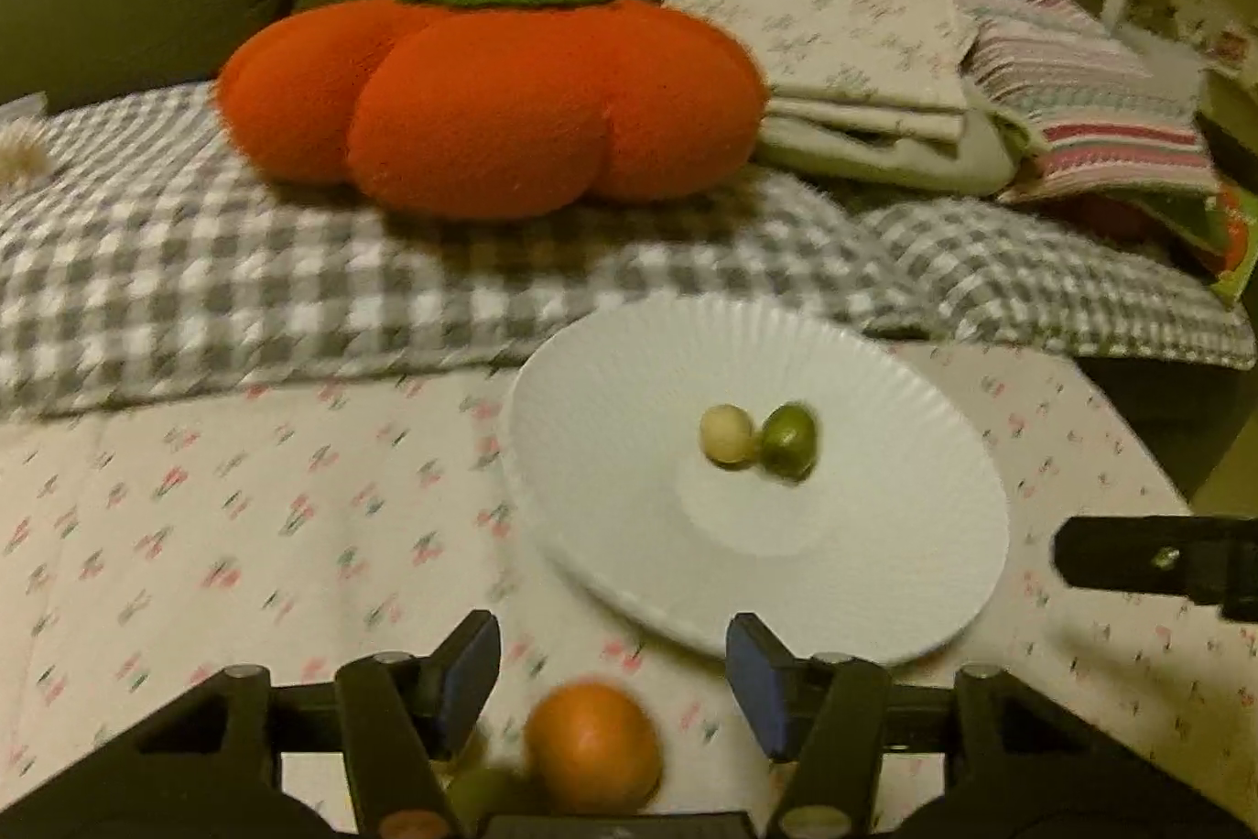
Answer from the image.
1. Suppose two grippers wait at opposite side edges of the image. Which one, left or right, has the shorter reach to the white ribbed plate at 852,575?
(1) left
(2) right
2
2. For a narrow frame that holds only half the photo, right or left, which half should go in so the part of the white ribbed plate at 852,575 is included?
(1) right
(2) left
1
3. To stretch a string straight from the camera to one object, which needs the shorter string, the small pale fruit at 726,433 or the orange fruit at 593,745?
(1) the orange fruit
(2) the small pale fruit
1
